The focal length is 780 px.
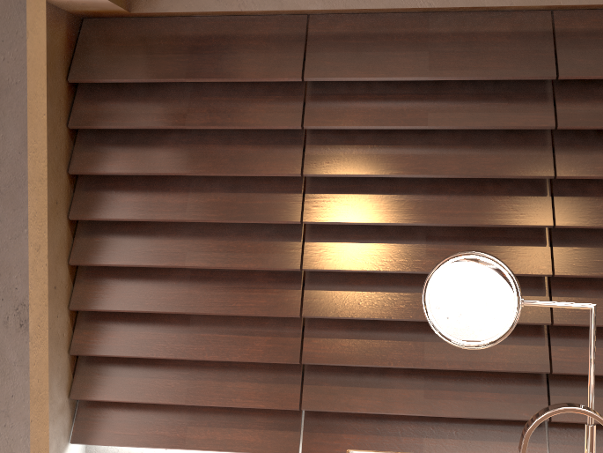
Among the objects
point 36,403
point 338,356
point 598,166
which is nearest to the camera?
point 36,403

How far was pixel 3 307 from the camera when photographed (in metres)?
1.95

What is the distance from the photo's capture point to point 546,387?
10.1 ft

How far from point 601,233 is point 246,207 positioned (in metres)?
1.41

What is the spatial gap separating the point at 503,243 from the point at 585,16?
37.6 inches

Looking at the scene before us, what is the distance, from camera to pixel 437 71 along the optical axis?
9.89 feet

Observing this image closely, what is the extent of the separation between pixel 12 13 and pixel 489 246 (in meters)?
1.96

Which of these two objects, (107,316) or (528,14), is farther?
(107,316)

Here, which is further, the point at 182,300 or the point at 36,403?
the point at 182,300

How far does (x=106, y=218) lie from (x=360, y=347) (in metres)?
1.17

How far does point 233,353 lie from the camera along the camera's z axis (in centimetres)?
321

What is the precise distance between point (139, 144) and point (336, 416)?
4.57 feet

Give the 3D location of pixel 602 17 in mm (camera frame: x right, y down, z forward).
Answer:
(1187, -824, 3034)

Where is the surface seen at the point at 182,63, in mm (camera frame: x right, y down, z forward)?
(-485, -664, 3187)

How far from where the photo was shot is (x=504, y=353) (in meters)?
3.07

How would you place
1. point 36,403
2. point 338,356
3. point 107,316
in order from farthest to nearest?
point 107,316
point 338,356
point 36,403

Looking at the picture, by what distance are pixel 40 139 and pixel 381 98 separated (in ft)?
4.99

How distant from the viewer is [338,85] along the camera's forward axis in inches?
124

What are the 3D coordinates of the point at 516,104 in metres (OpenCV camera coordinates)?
(0.84, -0.48, 3.02)

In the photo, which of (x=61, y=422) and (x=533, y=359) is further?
(x=61, y=422)

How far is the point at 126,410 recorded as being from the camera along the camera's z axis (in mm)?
3358

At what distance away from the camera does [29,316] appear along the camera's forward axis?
1942 mm

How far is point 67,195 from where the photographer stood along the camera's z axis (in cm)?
327
